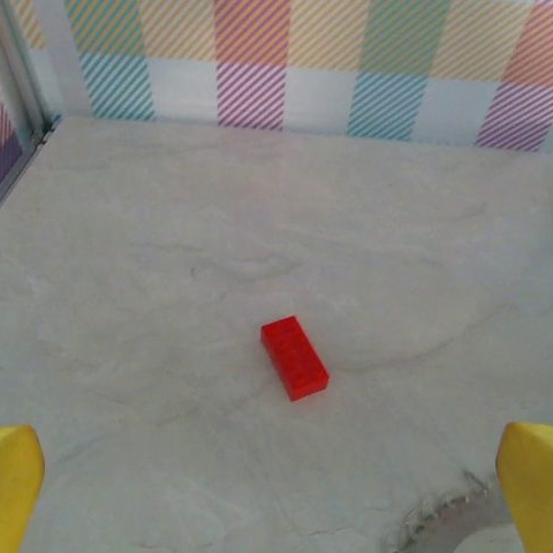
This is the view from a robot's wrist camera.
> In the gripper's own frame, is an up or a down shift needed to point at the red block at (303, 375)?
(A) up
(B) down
B
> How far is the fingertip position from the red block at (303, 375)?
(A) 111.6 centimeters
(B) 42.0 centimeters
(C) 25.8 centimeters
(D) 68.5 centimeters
C
